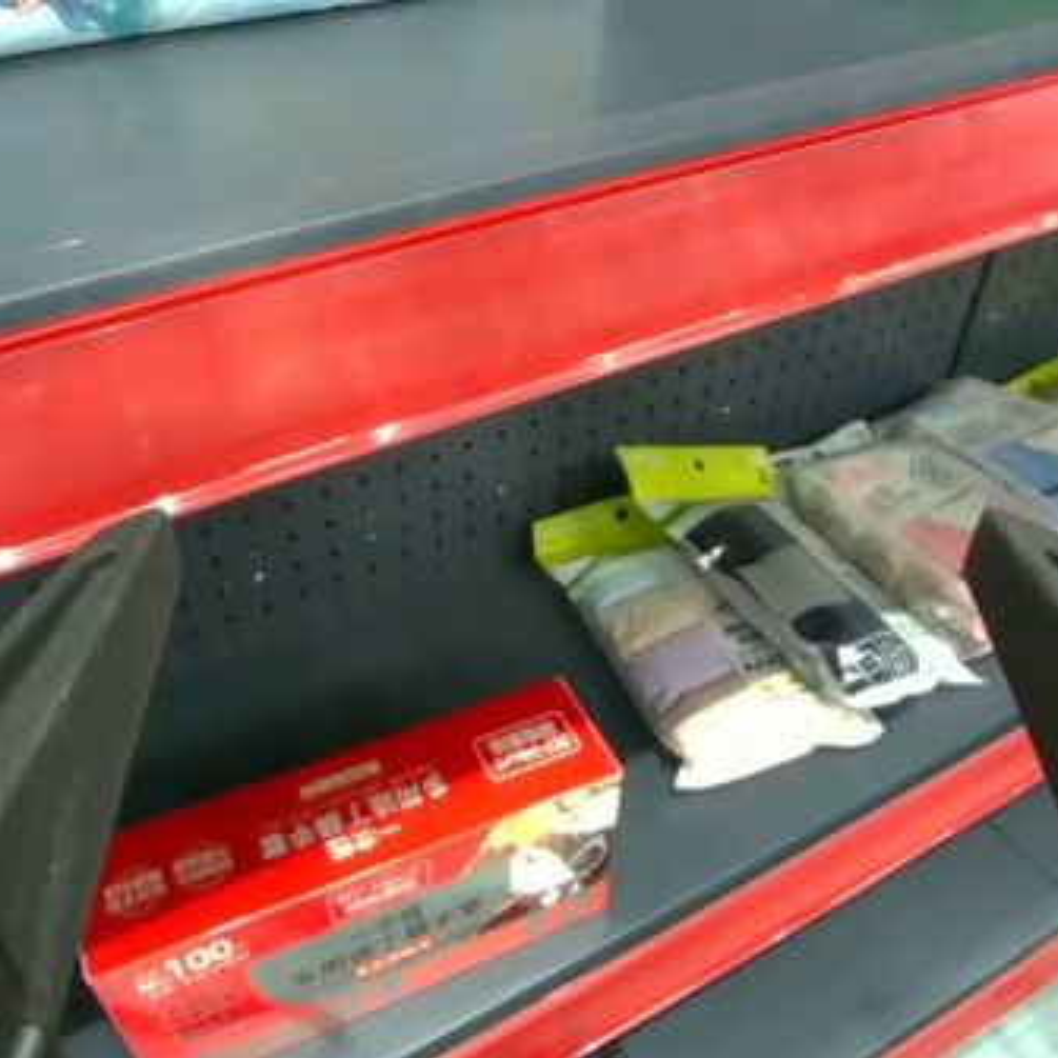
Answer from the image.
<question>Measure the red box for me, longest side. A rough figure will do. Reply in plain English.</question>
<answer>Around 24 cm long.</answer>
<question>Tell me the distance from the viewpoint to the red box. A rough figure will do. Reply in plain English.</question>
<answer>The red box sits about 45 cm away.</answer>
